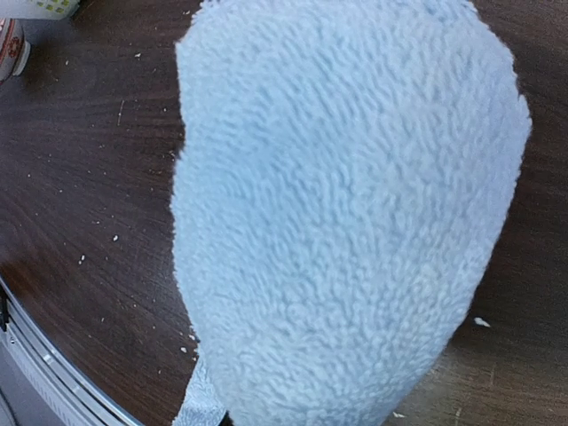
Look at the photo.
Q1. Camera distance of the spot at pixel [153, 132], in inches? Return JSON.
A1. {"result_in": 6.8}

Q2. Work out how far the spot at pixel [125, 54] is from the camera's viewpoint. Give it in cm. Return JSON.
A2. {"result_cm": 18.4}

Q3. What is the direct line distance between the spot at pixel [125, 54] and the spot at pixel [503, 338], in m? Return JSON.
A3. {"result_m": 0.298}

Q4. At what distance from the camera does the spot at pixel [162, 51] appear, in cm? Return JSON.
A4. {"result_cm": 17.1}

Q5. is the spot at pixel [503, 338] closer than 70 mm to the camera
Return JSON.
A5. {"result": false}

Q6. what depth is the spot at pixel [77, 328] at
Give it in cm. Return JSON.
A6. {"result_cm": 21.1}

